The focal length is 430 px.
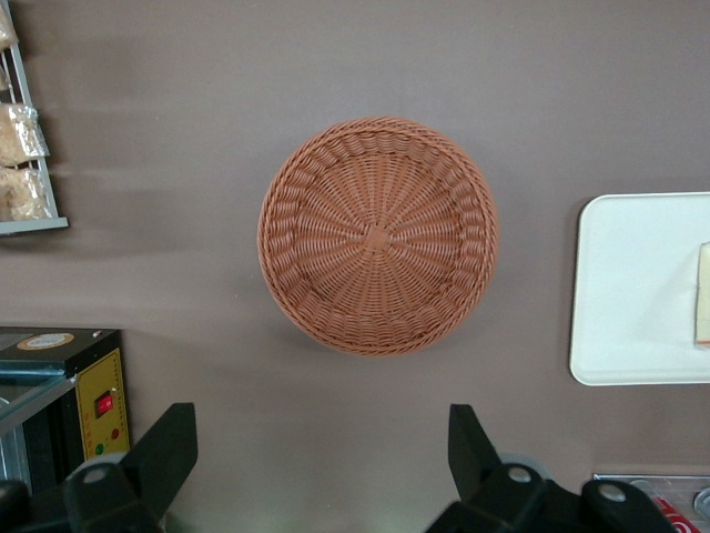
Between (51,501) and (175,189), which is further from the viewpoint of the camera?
(175,189)

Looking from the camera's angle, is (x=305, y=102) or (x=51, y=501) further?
(x=305, y=102)

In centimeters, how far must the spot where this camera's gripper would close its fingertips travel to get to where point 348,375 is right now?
46.6

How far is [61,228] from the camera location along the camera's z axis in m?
0.588

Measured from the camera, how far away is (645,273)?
578 millimetres

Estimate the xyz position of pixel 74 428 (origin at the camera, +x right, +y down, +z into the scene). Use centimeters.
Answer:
(-34.3, 18.9, 51.8)

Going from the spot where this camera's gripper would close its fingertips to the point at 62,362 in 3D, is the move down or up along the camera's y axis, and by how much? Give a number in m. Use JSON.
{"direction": "down", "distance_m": 0.052}

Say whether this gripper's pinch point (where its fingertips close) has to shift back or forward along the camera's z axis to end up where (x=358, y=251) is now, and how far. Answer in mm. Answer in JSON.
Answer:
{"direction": "forward", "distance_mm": 407}

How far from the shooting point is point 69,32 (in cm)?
53.9

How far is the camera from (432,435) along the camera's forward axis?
63.5 cm

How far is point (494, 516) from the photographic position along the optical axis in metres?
0.084

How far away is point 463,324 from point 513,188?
19.5 cm

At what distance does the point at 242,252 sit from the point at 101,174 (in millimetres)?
213

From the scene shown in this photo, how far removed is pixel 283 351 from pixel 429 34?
1.505 ft

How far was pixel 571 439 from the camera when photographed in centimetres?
63.0

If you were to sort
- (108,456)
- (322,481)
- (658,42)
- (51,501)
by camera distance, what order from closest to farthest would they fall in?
(51,501) < (658,42) < (108,456) < (322,481)

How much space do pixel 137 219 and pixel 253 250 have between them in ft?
0.538

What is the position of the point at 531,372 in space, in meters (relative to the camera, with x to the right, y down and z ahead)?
(0.248, 0.143, 0.612)

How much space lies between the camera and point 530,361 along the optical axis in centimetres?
60.9

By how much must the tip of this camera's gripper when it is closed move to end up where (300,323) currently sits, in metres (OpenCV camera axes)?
(-0.062, 0.013, 0.388)

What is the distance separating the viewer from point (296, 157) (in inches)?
20.02

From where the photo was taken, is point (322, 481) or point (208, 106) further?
point (322, 481)

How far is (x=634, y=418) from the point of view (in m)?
0.621

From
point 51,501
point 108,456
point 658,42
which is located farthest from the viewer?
point 108,456

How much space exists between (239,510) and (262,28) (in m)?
0.691

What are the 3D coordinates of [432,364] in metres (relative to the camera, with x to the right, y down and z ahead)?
(0.105, 0.132, 0.613)

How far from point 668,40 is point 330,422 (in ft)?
2.184
